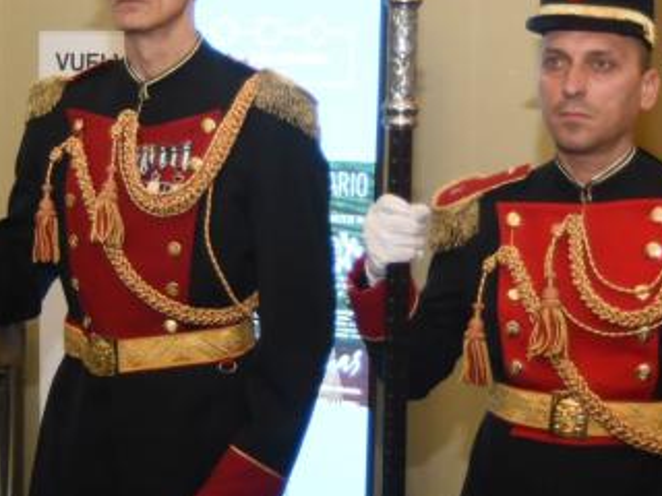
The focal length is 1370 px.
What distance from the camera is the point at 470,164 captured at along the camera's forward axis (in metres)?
3.42

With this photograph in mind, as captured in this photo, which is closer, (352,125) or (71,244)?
(71,244)

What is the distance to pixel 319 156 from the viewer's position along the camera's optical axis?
6.71ft

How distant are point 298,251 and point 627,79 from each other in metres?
0.52

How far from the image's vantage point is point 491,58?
11.0 ft

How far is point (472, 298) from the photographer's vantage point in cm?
204

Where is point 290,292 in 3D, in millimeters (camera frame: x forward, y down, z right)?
(1935, 62, -56)

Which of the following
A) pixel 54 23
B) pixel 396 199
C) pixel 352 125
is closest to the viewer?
pixel 396 199

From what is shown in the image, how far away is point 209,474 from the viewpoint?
1950mm

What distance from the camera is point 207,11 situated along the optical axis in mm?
3334

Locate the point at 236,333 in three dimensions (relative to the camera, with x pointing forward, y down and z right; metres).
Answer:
(2.01, 0.12, -0.14)

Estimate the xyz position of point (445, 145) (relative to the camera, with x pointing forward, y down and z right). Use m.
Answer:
(3.44, -0.26, 0.29)

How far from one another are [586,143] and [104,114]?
0.74 m

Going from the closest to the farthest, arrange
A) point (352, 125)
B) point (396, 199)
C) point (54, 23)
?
point (396, 199), point (352, 125), point (54, 23)

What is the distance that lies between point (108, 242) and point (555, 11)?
72 centimetres

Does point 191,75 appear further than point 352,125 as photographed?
No

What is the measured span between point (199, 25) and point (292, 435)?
5.46 ft

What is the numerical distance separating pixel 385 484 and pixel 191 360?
0.35 meters

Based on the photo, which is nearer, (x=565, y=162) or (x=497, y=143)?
(x=565, y=162)

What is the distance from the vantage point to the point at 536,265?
1932 mm

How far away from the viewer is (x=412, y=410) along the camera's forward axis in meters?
3.58

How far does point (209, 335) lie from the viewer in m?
1.99

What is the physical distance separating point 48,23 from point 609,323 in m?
2.42
